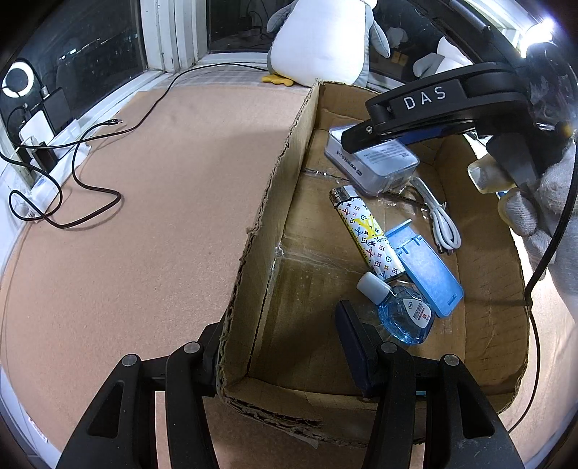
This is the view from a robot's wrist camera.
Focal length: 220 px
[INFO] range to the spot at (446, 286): 13.3 centimetres
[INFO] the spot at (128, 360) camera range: 5.9 centimetres
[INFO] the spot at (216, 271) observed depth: 13.9 centimetres
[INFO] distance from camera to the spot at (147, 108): 25.3 centimetres
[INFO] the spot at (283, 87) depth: 30.1 centimetres
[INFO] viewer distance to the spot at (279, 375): 10.7 centimetres
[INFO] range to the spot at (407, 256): 14.6 centimetres
